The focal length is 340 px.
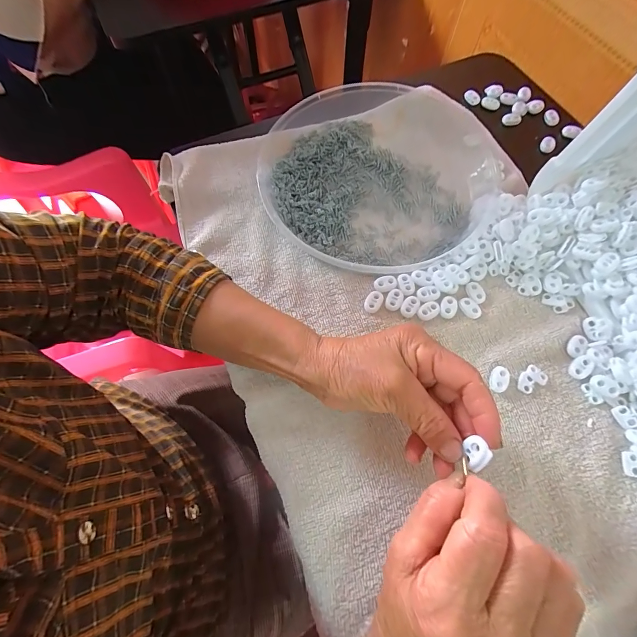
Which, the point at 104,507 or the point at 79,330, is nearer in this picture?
the point at 104,507

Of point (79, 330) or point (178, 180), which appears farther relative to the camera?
point (178, 180)

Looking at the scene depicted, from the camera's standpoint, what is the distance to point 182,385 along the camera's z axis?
0.456 m

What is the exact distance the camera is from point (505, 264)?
33.3 cm

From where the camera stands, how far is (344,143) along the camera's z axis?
1.268 ft

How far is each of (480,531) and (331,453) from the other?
0.430 ft

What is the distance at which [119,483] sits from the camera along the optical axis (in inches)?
9.14

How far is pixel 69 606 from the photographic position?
7.43 inches

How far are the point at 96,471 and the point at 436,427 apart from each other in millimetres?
218

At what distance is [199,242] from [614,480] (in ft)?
1.359

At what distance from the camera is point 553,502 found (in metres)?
0.258

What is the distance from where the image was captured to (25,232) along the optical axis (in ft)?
0.739

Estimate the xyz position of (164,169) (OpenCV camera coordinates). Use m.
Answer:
(-0.177, -0.171, 0.392)

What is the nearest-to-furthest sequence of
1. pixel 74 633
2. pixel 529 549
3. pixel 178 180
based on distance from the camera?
pixel 529 549, pixel 74 633, pixel 178 180

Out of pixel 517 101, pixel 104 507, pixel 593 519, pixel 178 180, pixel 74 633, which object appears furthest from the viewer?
pixel 517 101

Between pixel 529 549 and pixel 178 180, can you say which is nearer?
pixel 529 549

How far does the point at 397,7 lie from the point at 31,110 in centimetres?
74.8

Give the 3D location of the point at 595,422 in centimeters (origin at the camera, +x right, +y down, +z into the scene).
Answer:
(22.9, 8.6, 28.2)

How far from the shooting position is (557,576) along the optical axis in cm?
15.4

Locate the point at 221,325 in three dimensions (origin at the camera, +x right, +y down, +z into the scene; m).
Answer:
(-0.072, 0.005, 0.255)

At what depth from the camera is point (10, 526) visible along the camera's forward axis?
173 millimetres

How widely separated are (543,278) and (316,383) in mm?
248

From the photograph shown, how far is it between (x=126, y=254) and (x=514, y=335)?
1.104 ft
